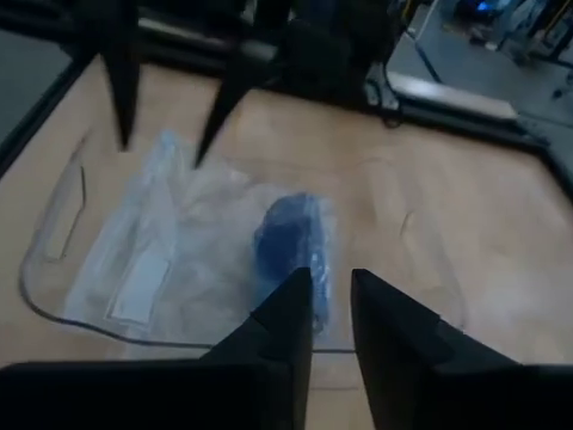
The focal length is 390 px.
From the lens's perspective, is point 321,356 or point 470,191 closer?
point 321,356

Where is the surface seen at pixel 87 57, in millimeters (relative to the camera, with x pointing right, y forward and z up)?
(-265, 517, 209)

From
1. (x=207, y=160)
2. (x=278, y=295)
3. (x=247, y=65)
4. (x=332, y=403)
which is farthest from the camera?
(x=207, y=160)

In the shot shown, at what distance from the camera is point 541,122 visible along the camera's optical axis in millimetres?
3049

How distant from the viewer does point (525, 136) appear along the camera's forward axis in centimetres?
66.8

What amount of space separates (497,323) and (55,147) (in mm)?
482

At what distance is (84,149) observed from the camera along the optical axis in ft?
1.32

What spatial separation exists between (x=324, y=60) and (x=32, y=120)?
1.154ft

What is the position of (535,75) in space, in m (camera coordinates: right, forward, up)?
(2.483, 3.769, 1.386)

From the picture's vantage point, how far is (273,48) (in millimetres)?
221

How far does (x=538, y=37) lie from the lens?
13.260 feet

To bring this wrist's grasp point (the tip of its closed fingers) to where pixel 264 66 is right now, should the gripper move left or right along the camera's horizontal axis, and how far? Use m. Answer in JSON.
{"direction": "left", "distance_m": 0.025}

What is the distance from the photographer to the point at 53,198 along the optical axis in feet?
1.15

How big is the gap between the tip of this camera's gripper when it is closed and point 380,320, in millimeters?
33

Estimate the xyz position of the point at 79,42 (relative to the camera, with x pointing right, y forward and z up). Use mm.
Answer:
(-280, 525, 233)

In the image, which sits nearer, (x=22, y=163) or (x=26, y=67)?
(x=22, y=163)

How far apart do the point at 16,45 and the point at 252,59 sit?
487 millimetres

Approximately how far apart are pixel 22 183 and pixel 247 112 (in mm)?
277

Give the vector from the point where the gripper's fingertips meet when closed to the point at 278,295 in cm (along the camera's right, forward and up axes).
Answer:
(-1.5, -2.4, 0.1)

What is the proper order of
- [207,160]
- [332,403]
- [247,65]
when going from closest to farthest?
[247,65], [332,403], [207,160]

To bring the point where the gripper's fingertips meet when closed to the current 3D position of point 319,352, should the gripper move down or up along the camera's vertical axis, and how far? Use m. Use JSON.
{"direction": "down", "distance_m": 0.093}

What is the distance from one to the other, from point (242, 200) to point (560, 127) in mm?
3601

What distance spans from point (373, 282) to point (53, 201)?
1.138 feet

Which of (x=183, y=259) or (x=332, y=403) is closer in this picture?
(x=332, y=403)

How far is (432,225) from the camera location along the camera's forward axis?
0.46 meters

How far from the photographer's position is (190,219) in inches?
14.77

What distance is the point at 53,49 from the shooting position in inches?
20.62
